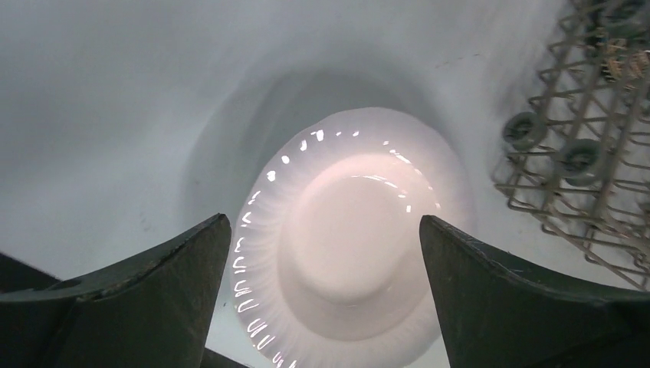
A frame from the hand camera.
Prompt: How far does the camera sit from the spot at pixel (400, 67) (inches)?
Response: 10.0 inches.

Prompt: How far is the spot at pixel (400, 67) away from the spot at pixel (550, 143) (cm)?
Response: 18.7 centimetres.

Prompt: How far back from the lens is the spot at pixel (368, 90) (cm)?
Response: 24.5 centimetres.

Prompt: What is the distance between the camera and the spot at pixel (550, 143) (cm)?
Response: 32.5 centimetres.

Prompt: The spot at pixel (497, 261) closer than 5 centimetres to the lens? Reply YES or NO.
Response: NO.

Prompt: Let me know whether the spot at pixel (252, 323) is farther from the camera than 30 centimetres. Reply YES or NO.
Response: NO.

